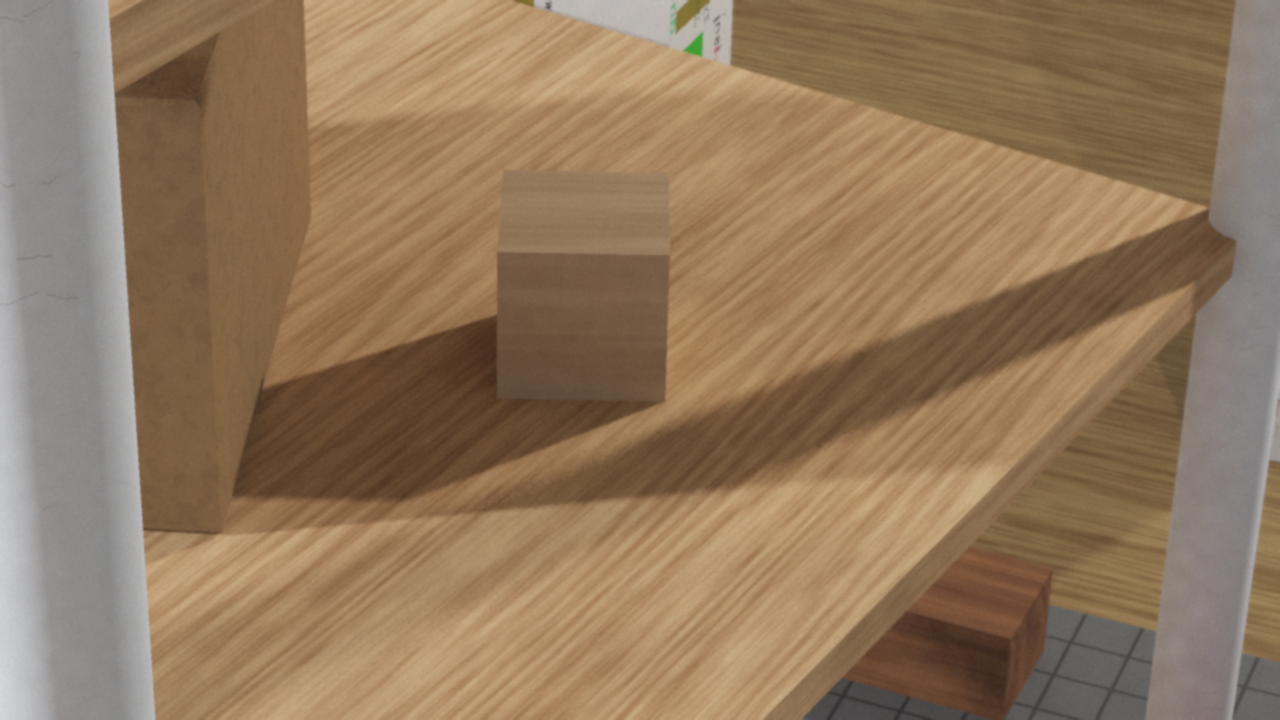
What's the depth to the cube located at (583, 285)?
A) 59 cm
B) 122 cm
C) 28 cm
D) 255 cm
A)
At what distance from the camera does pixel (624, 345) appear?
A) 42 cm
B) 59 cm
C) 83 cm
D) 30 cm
B)
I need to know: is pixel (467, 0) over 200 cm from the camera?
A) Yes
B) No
B)
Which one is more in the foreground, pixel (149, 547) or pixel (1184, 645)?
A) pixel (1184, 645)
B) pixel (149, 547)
B)
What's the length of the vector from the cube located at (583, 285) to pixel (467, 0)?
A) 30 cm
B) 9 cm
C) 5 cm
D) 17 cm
D)
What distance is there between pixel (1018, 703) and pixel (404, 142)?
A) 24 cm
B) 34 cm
A)
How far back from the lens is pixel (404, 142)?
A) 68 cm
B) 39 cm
A)
